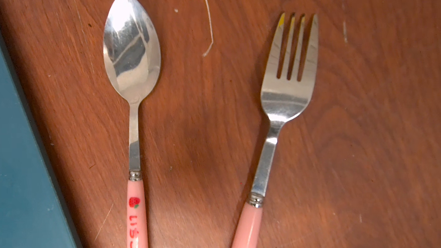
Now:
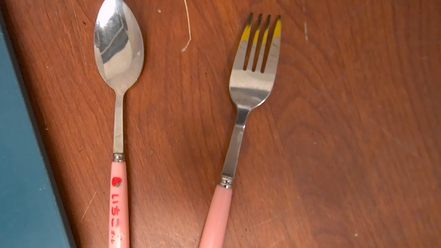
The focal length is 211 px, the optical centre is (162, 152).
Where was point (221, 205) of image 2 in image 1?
[250, 225]
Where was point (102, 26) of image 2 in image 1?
[116, 31]
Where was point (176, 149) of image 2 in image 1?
[199, 165]
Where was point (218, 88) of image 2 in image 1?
[244, 97]
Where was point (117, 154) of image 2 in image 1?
[134, 172]
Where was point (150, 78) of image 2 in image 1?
[167, 87]
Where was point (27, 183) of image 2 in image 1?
[33, 203]
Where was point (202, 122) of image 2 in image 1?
[227, 135]
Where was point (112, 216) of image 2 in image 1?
[130, 238]
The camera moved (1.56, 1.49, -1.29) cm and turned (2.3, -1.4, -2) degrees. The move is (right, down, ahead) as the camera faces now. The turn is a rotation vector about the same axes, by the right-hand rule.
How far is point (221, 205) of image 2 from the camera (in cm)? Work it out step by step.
In image 1: (250, 225)
Lens distortion: small, but non-square pixels can throw off triangulation
Estimated depth: about 12.9 cm
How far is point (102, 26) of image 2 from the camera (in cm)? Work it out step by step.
In image 1: (116, 31)
Lens distortion: small, but non-square pixels can throw off triangulation
Estimated depth: about 13.3 cm
